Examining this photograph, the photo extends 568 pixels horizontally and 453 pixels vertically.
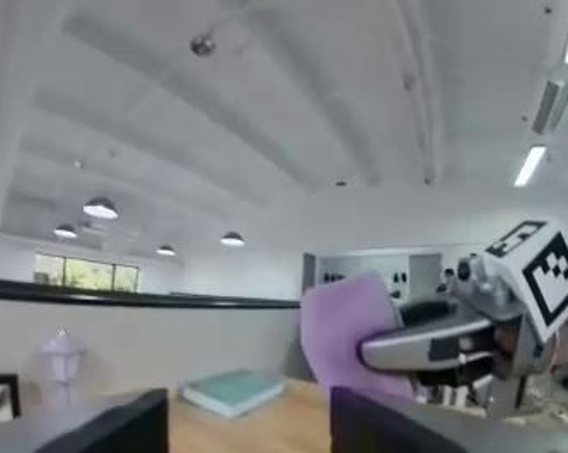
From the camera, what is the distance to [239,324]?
77.2 cm

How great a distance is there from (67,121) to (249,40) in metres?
2.94

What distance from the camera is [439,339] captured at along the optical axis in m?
0.16

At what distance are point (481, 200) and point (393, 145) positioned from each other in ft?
7.23

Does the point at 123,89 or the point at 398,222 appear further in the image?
the point at 398,222

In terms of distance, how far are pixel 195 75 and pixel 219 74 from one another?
0.996ft

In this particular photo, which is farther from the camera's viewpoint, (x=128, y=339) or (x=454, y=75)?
(x=454, y=75)

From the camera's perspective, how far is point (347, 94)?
3.29 m

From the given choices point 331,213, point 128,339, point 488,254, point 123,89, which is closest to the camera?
point 488,254

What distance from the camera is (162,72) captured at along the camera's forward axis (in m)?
2.80

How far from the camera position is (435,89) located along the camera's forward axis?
9.111ft

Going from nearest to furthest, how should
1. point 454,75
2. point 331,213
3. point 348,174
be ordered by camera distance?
point 454,75 → point 348,174 → point 331,213

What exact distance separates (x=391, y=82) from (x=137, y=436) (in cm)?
373.3

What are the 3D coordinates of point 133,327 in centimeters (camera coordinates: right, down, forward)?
(-32.5, 21.6, 47.0)

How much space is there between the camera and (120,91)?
2869mm

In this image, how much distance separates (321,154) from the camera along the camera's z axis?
4.64 meters

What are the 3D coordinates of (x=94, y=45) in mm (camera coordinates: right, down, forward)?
(-2003, -2141, 2167)

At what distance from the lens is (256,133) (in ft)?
13.42

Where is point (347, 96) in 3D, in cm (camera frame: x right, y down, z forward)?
(85.5, -174.0, 331.9)

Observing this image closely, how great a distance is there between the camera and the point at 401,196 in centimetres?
532.0

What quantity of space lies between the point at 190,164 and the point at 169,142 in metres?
0.69

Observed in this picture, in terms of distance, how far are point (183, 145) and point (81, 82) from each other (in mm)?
1888

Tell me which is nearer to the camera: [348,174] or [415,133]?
[415,133]
